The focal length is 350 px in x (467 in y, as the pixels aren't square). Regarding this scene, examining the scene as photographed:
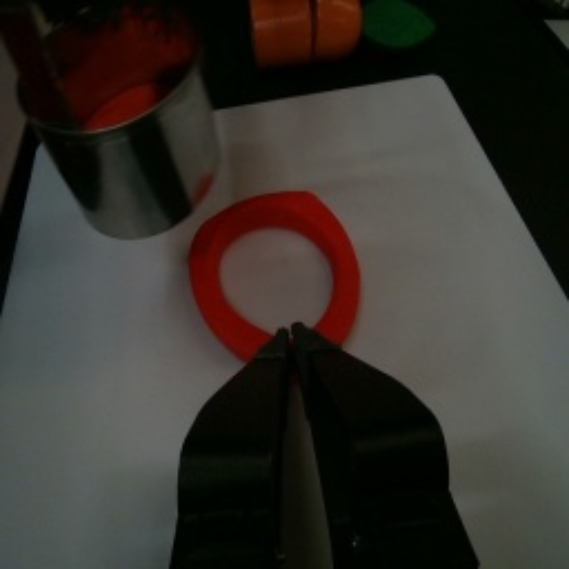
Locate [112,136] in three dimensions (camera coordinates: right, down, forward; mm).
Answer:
(-54, -35, 108)

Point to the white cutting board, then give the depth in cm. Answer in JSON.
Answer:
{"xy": [456, 247], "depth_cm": 17.9}

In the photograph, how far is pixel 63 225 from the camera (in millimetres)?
192

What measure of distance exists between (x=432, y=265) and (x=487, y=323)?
0.032m

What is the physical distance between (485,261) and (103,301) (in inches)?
7.57

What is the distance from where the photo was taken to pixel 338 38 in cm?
23.8

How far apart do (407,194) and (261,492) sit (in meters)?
0.161

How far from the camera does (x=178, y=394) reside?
15.1 cm

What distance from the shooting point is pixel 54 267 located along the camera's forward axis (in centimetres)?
18.0

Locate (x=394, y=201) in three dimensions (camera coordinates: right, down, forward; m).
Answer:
(0.061, -0.035, 0.193)

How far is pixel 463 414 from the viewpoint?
14.3cm

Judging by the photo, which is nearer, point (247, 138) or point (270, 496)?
point (270, 496)

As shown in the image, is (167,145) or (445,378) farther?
(445,378)

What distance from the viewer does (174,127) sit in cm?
11.7

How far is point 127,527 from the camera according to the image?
0.130m

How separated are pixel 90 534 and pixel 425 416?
0.127 metres

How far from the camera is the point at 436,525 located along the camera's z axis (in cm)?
6.7

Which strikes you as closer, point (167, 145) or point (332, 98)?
point (167, 145)
